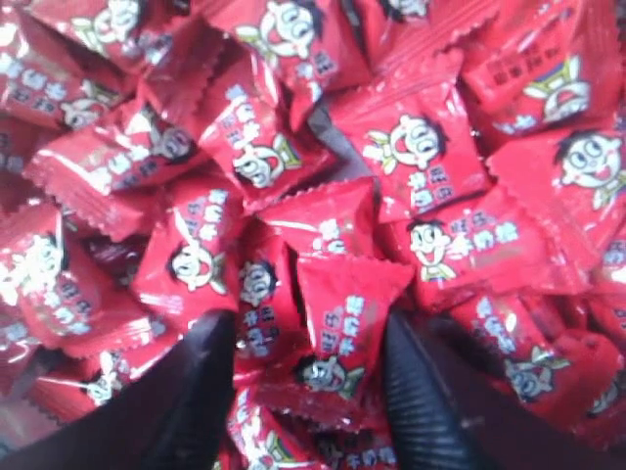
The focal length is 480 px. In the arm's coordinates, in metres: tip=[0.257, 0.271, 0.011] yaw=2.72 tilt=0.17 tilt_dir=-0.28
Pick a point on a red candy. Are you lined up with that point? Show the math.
Red candy: pixel (186, 278)
Going straight down, the gripper lands at: (309, 342)
Error right in the image ≈ -0.029 m
Error up in the image ≈ 0.016 m
Image right, in the arm's axes = (cos(yaw), sin(yaw)) = (cos(2.72), sin(2.72)) = (-0.912, 0.409)
Image up, in the arm's axes = (-sin(yaw), cos(yaw)) = (-0.409, -0.912)
Move = error right · image right + error up · image up = -0.029 · (-0.912, 0.409) + 0.016 · (-0.409, -0.912) = (0.020, -0.026) m
Goal = tip + move = (0.257, 0.271) + (0.020, -0.026) = (0.277, 0.245) m
Distance to move = √(0.020² + (-0.026)²) = 0.033 m
Lined up (within 0.02 m)? 0.033 ≥ 0.02, so no
